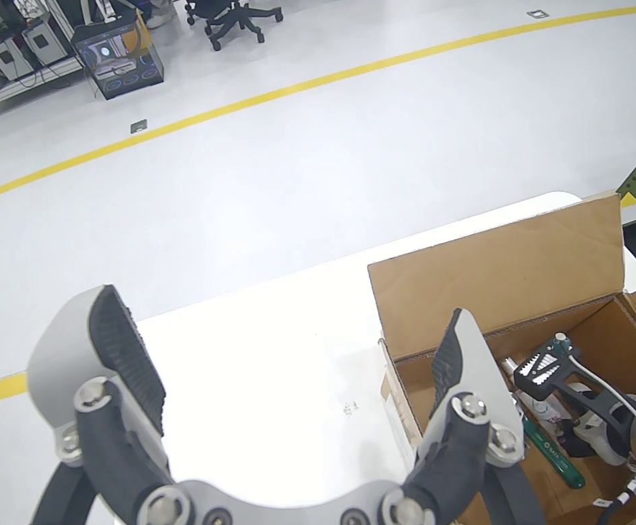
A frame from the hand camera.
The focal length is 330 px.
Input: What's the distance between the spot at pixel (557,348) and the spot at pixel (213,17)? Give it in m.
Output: ~3.27 metres
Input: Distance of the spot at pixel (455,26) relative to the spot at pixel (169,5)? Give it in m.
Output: ~2.58 metres
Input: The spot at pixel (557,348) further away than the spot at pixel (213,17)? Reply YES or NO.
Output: NO
